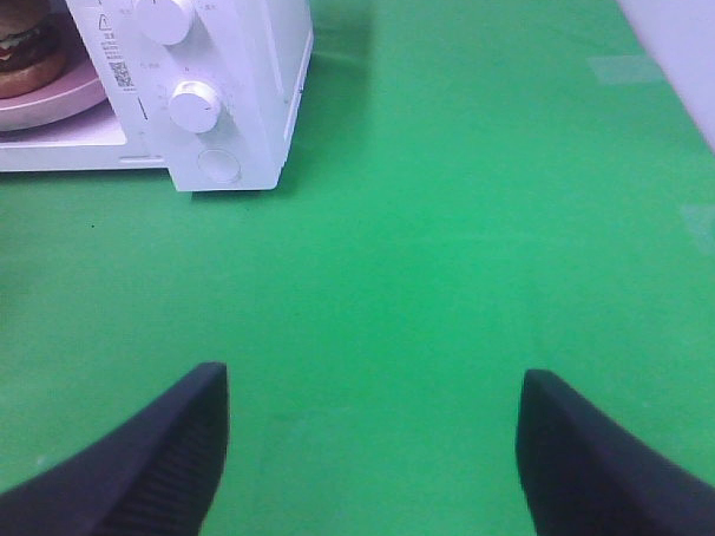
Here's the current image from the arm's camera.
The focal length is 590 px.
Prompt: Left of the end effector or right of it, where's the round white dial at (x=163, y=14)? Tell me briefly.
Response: left

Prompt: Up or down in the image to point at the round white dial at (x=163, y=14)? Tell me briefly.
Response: Move the hand up.

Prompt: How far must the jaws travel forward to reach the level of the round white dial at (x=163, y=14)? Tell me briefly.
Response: Close to 33 cm.

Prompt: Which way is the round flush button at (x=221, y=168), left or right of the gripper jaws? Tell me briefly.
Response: From what I can see, left.

